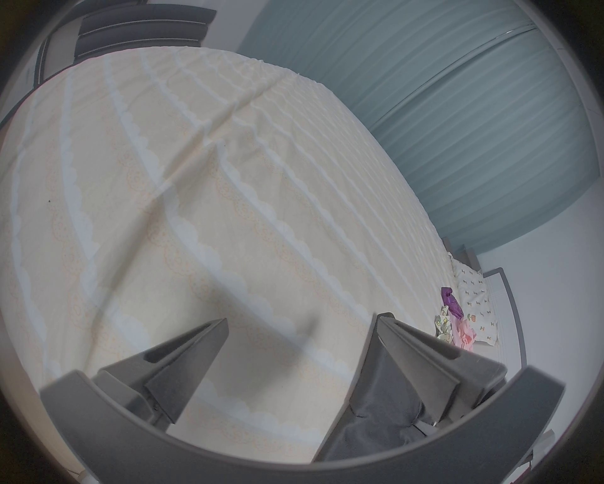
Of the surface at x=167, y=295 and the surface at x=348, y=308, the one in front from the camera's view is the surface at x=167, y=295.
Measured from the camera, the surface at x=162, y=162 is 105 mm away.
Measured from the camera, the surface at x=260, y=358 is 110 mm away.
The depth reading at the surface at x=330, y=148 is 340 mm.
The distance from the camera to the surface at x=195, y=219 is 120 mm.
